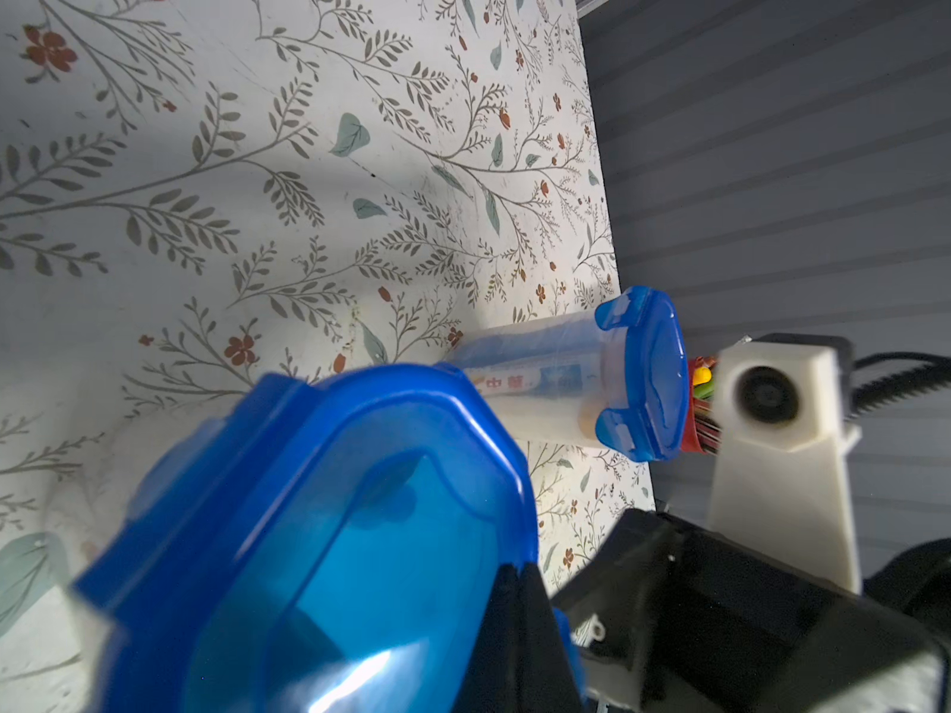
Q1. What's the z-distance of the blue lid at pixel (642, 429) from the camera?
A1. 192 millimeters

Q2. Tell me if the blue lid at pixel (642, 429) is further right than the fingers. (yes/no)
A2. Yes

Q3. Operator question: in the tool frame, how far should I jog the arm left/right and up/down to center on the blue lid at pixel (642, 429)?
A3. Right by 63 millimeters, down by 28 millimeters

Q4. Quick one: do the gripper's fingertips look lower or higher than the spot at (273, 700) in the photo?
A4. Higher

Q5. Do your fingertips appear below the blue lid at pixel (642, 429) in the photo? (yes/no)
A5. Yes

